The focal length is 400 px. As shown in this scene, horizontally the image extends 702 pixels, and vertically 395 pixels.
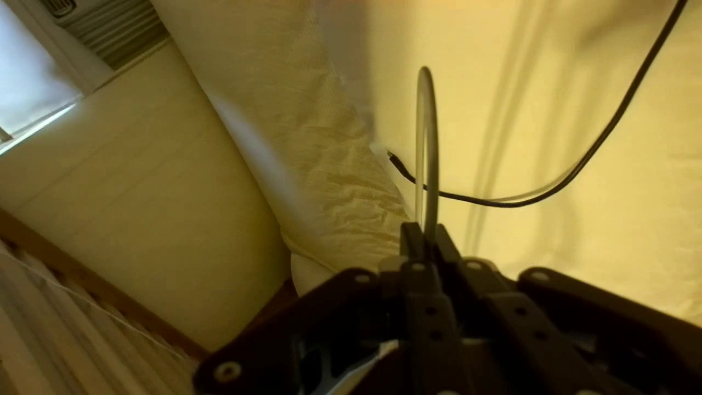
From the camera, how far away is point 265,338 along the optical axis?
0.309 feet

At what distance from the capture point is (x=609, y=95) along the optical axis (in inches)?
10.98

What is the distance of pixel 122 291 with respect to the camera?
4.753ft

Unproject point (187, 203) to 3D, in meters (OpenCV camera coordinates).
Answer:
(-0.621, 0.014, 1.515)

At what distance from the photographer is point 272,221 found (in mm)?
1911

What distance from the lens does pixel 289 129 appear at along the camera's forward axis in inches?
42.05

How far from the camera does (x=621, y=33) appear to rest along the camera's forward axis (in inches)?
10.16

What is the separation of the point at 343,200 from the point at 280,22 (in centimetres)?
57.1

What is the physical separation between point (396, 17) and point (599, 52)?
5.83 inches

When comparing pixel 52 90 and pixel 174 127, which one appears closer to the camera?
pixel 52 90

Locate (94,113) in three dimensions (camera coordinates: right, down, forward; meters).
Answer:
(-0.741, -0.247, 1.153)

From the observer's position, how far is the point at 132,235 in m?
1.397

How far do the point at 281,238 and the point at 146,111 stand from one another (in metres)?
0.923

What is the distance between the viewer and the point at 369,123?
1.426 feet

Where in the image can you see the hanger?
(432, 137)

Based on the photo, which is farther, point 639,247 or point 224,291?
point 224,291

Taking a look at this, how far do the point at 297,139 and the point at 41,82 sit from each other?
0.653 meters

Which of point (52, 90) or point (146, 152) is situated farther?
point (146, 152)
